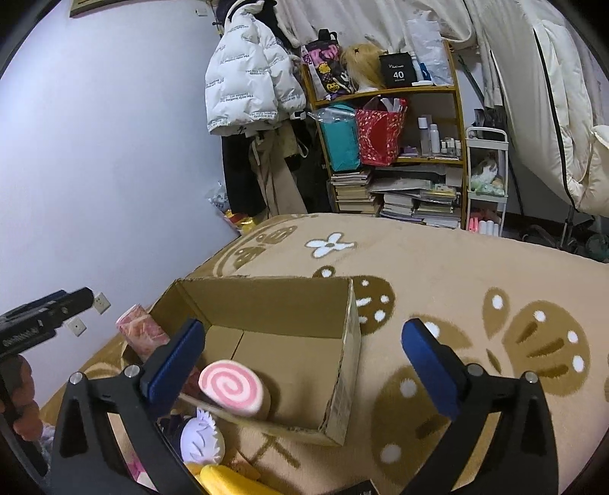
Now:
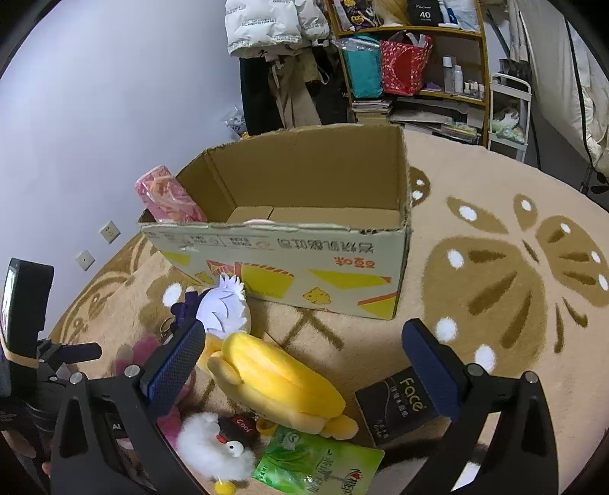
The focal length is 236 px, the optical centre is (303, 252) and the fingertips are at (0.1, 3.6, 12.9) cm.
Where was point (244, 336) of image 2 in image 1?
[215, 473]
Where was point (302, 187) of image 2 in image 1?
[266, 320]
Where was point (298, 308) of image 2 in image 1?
[264, 434]
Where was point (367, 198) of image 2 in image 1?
[325, 332]
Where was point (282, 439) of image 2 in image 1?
out of view
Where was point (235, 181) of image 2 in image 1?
[207, 307]
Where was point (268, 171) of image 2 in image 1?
[234, 305]
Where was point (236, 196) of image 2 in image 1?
[210, 317]
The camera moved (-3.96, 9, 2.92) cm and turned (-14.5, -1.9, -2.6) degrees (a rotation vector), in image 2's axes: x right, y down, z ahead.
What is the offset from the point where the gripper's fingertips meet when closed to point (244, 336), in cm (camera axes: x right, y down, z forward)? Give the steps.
Same point in image 1: (215, 473)
Lens distortion: too large to triangulate
Depth: about 12.7 cm
Right of the camera: about -3.4 cm
Down from the camera: about 4.9 cm
From the fingertips = (right, down, depth) - fingertips = (-3.4, 4.9, 12.7) - (0.1, 3.6, 12.9) = (-3.5, 1.3, -0.2) cm
If I closed now, would that point be between the fingertips? maybe
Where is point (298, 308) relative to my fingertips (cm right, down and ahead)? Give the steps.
Same point in image 1: (264, 434)
Lens distortion: too large to triangulate
Depth: about 21.8 cm
Right of the camera = (x - centre x) * depth / focal length = (298 - 303) * 21.8 / 236 = -0.5 cm
Down from the camera = (y - centre y) * depth / focal length = (308 - 252) * 21.8 / 236 = 5.2 cm
From the fingertips = (right, down, depth) - fingertips = (-0.5, 5.2, 21.8) - (0.1, 3.6, 12.9) = (-0.6, 1.6, 8.9) cm
If I closed now, would that point be between the fingertips? no
